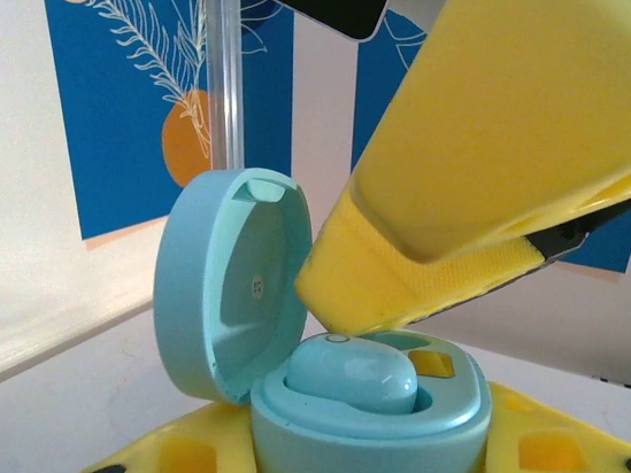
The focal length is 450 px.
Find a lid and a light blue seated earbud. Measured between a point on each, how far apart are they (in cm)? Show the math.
Lid: pixel (229, 282), depth ≈ 8.0 cm
Light blue seated earbud: pixel (348, 378), depth ≈ 6.7 cm
Gap in the image plane ≈ 2.5 cm
Depth gap = 8.0 - 6.7 = 1.3 cm
Straight-line distance = √(gap in the image plane² + depth gap²) = √(2.5² + 1.3²) = 2.8 cm
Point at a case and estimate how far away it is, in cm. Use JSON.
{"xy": [367, 454], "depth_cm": 5.6}
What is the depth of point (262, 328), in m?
0.091
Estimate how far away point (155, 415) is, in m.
0.473
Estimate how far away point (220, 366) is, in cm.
7.4
